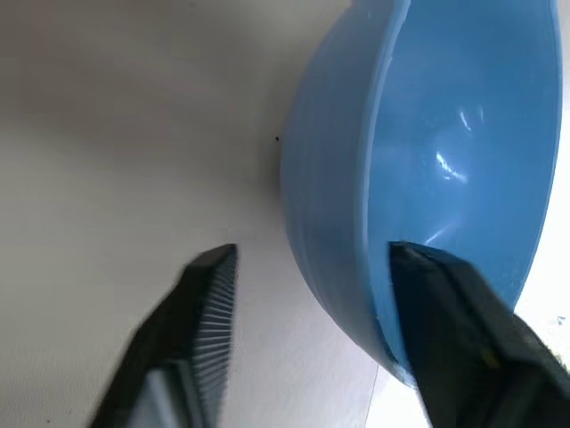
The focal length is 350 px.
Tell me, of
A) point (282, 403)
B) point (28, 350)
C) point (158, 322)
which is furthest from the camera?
point (282, 403)

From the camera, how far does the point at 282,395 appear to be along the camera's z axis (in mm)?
154

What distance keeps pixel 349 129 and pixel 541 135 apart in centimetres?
13.8

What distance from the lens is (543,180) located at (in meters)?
0.17

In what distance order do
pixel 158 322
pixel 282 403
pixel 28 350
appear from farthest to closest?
pixel 282 403 > pixel 28 350 > pixel 158 322

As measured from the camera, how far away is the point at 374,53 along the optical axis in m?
0.07

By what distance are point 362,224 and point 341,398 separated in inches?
5.57

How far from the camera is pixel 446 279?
7.2 centimetres

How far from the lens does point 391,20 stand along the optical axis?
2.63 inches

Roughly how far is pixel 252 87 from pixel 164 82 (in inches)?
1.18

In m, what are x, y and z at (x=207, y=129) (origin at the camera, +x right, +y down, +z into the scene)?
(-0.023, -0.027, 0.110)

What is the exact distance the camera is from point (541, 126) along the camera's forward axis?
0.16 m

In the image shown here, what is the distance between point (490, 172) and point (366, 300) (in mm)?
131

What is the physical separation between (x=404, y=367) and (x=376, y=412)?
0.436ft

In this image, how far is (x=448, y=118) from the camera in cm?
16.8

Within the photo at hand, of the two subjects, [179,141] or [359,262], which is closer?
[359,262]

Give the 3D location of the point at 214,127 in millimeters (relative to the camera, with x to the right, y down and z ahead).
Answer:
(-21, -28, 111)

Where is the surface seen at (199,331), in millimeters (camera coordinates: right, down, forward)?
(-15, 21, 65)

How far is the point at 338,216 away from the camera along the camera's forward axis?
0.08 meters

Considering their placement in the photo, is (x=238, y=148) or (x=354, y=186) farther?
(x=238, y=148)

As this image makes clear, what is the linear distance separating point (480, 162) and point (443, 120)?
0.03 m

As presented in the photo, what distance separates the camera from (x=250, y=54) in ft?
0.38

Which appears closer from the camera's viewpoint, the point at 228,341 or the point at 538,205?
the point at 228,341
